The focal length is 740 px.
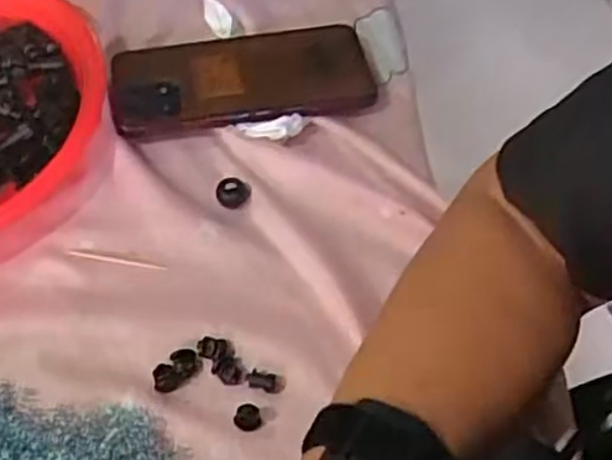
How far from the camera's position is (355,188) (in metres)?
0.447

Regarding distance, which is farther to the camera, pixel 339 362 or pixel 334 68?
pixel 334 68

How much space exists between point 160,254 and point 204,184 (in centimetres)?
5.5

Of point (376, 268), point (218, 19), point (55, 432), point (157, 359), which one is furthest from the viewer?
point (218, 19)

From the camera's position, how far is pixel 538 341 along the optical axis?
0.329 meters

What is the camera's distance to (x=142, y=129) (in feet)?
1.508

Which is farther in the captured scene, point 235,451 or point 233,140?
point 233,140

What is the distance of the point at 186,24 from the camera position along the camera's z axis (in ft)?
1.723

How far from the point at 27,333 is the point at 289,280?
0.469 feet

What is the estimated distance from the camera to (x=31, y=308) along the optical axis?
381 mm

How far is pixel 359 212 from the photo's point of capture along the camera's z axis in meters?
0.438

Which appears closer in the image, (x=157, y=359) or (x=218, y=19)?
(x=157, y=359)

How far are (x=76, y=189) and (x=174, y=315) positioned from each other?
4.07 inches

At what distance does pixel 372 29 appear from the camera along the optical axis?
0.559 m

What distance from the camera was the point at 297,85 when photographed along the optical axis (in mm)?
483

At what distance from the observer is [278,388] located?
14.59 inches

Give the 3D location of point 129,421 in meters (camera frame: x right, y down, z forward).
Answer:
(-0.086, 0.093, 0.349)

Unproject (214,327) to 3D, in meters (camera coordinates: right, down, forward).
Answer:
(-0.048, 0.051, 0.384)

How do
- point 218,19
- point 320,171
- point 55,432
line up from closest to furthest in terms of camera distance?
point 55,432, point 320,171, point 218,19

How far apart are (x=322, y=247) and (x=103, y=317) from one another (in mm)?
126

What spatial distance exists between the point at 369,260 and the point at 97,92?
0.197 meters

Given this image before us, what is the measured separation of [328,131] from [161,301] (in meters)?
0.157

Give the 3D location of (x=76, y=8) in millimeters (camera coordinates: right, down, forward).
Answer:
(-159, -152, 511)
